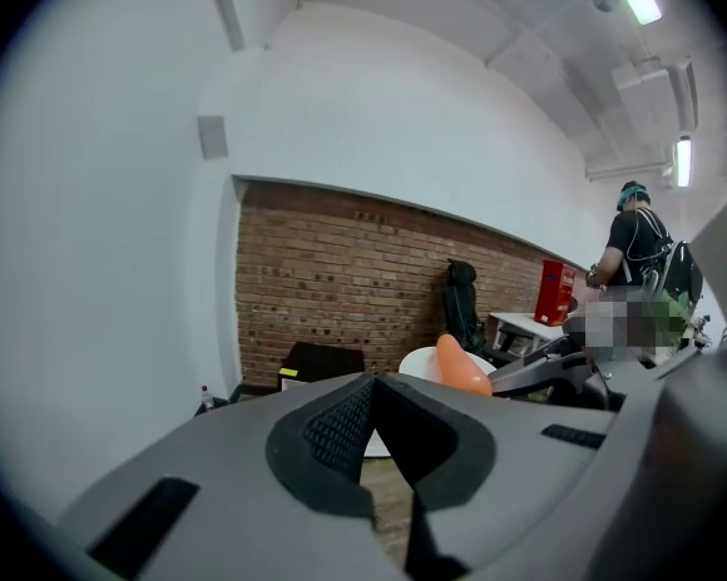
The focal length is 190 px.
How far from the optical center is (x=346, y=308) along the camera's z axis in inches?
47.72

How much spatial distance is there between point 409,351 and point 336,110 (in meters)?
1.66

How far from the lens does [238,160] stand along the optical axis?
76.9cm

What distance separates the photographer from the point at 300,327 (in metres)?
1.18

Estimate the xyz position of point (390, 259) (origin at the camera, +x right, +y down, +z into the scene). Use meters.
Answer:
(0.175, -0.200, 1.207)

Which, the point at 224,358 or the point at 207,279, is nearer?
the point at 207,279

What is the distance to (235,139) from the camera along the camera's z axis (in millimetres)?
724

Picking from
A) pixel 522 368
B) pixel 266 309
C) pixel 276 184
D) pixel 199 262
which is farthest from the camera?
pixel 266 309

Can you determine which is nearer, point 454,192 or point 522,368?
point 522,368

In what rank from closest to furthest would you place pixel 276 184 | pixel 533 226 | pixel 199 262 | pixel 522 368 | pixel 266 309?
pixel 522 368 → pixel 199 262 → pixel 276 184 → pixel 266 309 → pixel 533 226

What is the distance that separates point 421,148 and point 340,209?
2.071ft

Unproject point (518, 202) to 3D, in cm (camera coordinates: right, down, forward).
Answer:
(125.2, -70.8, 116.8)

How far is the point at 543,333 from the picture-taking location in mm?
1007

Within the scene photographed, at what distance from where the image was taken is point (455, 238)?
127.5cm

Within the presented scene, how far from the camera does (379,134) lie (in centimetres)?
87.8

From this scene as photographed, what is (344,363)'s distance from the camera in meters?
1.01

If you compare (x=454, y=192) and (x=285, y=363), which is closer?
(x=285, y=363)

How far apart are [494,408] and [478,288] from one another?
1608mm

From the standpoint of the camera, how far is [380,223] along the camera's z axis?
3.759ft

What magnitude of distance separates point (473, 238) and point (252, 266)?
156.2cm

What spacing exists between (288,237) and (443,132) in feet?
3.93

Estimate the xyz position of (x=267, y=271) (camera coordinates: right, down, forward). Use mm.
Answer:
(-575, -113, 1068)

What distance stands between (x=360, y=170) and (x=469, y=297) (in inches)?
42.67
